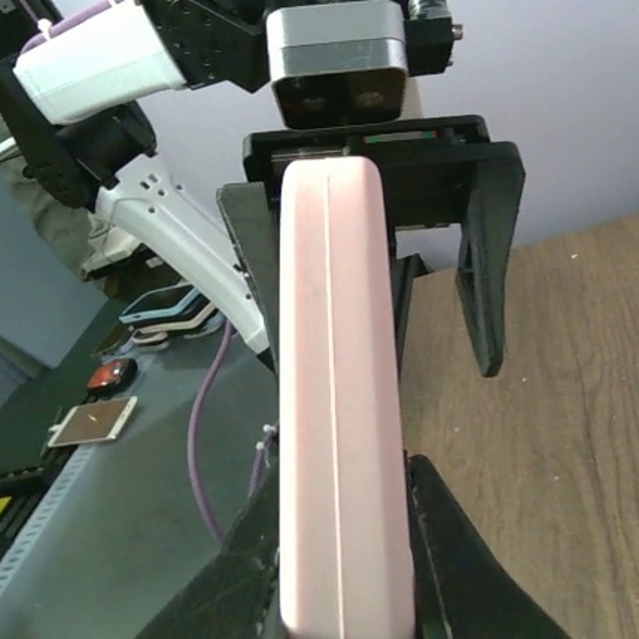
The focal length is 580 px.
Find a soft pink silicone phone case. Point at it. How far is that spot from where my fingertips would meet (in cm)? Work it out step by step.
Where the fingertips would meet: pixel (365, 491), depth ≈ 9.5 cm
Soft pink silicone phone case: pixel (347, 580), depth ≈ 5.3 cm
Ahead = object depth - fingertip depth = 5.3 - 9.5 = -4.2 cm
Right of the fingertips ≈ -0.2 cm
Down from the fingertips ≈ -0.7 cm
Straight-line distance = √(ahead² + right² + down²) = √((-4.2)² + (-0.2)² + (-0.7)²) = 4.3 cm
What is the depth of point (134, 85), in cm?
37.4
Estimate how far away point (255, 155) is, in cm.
23.5
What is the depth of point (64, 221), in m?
1.483
